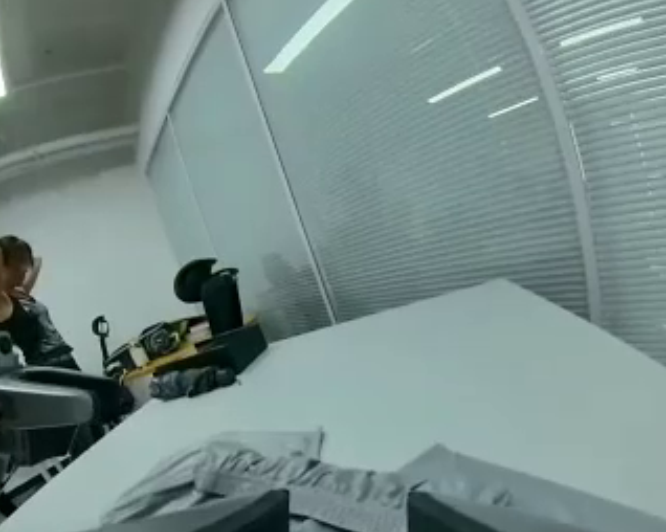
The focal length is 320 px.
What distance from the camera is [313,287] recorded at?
1525mm

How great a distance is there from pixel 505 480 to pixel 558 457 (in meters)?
0.051

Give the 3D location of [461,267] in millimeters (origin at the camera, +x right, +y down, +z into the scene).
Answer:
(407, -5, 966)

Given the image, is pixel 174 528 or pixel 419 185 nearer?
pixel 174 528

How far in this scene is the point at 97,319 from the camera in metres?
2.236

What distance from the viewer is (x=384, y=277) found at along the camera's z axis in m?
1.203

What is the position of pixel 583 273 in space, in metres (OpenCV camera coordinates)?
(0.648, -0.006, 0.695)

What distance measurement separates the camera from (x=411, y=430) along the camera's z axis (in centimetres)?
29.6

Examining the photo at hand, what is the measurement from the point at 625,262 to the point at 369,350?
0.673 metres

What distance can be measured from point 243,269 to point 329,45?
132.0 cm

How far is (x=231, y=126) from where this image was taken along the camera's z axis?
1.629 meters

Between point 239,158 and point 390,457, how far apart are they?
167.2 centimetres

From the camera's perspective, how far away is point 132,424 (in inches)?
24.01

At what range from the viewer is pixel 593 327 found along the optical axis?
0.364m

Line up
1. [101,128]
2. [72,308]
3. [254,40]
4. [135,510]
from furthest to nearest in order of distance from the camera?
[101,128] → [72,308] → [254,40] → [135,510]

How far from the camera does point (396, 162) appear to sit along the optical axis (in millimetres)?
1036

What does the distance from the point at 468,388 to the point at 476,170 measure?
71.1cm

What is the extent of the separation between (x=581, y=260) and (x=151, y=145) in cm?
298.9

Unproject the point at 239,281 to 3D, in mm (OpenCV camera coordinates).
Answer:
(-610, 93, 2052)

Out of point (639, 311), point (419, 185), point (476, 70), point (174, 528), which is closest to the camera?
point (174, 528)

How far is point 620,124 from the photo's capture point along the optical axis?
1.828 feet

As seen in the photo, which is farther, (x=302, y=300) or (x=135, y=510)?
(x=302, y=300)
